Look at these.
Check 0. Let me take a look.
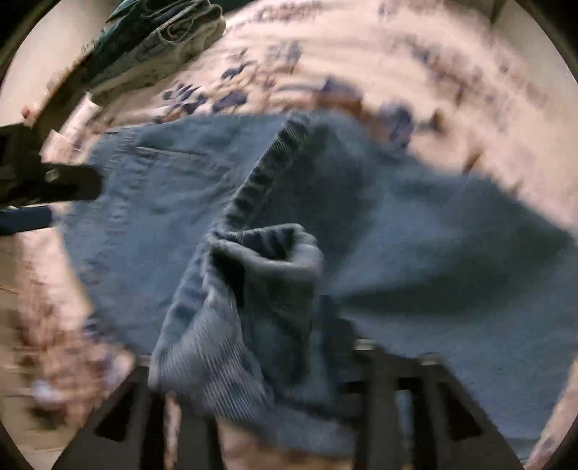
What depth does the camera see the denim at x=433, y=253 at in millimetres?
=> 110
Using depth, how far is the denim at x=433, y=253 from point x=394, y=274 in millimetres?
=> 28
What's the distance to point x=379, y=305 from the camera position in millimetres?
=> 112
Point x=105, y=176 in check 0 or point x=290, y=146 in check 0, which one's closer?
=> point x=290, y=146 in check 0
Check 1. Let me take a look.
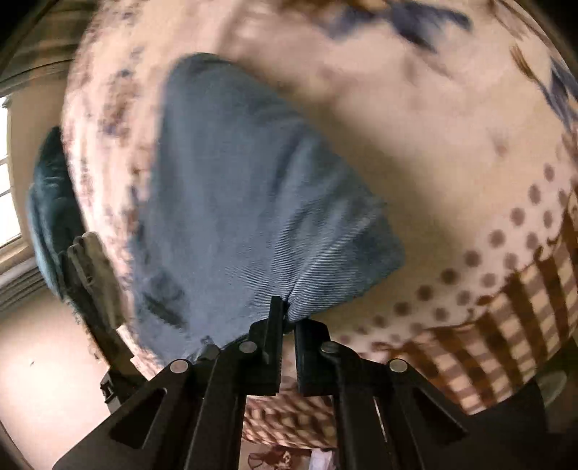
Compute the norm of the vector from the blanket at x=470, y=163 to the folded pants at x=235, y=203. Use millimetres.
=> 162
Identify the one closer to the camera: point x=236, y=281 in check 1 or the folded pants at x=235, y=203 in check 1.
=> folded pants at x=235, y=203 in check 1
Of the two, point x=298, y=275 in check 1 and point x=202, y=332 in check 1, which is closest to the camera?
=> point x=298, y=275 in check 1
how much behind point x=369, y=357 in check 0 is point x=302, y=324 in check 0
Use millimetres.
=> 22
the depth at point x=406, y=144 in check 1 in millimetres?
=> 112
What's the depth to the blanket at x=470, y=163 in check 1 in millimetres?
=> 93
